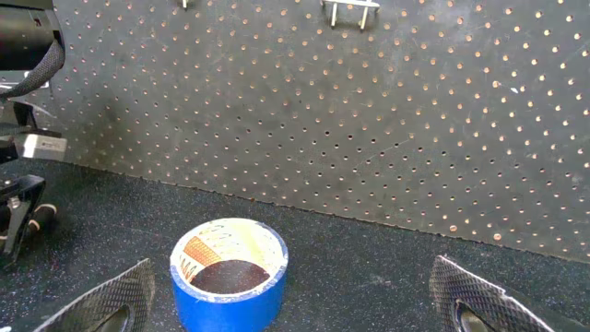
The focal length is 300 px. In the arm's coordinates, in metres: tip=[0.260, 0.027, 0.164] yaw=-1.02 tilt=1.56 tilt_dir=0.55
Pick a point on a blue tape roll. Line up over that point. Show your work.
Blue tape roll: at (229, 271)
Going straight down, the gripper lands: below the image
Offset right in the image: about -0.044 m
Offset up in the image: about 0.125 m
Image right, in the arm's axes = (cos(yaw), sin(yaw)) = (cos(-1.02), sin(-1.02)) = (0.523, -0.852)
Image up, in the arm's axes = (-sin(yaw), cos(yaw)) = (0.852, 0.523)
Move = offset right * image right + offset up * image up = -0.044 * (0.523, -0.852) + 0.125 * (0.852, 0.523) = (0.083, 0.103) m
Goal = tip + move = (0.260, 0.027) + (0.083, 0.103) = (0.343, 0.130) m
Length of the move = sqrt(0.083^2 + 0.103^2) = 0.132 m
Lined up before the move (within 0.02 m)? 0.132 >= 0.02, so no
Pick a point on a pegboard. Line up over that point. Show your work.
Pegboard: at (416, 138)
Going straight down, the gripper lands: below the image
Offset right in the image: about 0.134 m
Offset up in the image: about 0.229 m
Image right, in the arm's axes = (cos(yaw), sin(yaw)) = (cos(-1.02), sin(-1.02)) = (0.523, -0.852)
Image up, in the arm's axes = (-sin(yaw), cos(yaw)) = (0.852, 0.523)
Move = offset right * image right + offset up * image up = 0.134 * (0.523, -0.852) + 0.229 * (0.852, 0.523) = (0.265, 0.006) m
Goal = tip + move = (0.260, 0.027) + (0.265, 0.006) = (0.525, 0.033) m
Length of the move = sqrt(0.265^2 + 0.006^2) = 0.265 m
Lined up before the move (within 0.02 m)? 0.265 >= 0.02, so no
